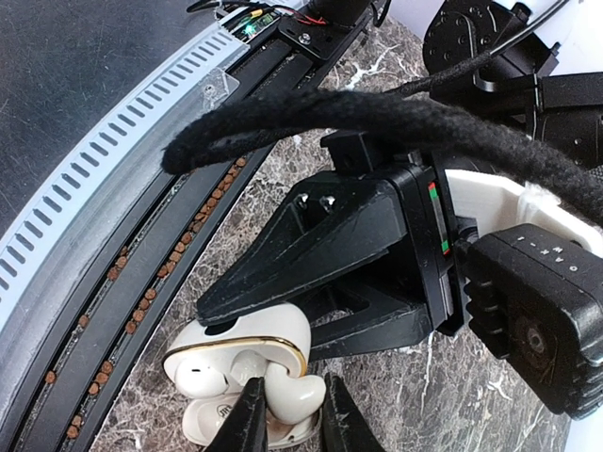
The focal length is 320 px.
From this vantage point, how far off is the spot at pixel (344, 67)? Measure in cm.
34.8cm
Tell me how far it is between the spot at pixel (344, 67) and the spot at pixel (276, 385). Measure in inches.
14.1in
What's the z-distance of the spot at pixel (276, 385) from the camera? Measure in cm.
8.7cm
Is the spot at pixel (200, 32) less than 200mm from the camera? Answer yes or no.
no
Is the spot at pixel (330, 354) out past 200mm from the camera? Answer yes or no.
no
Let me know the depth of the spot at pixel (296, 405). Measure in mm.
83mm
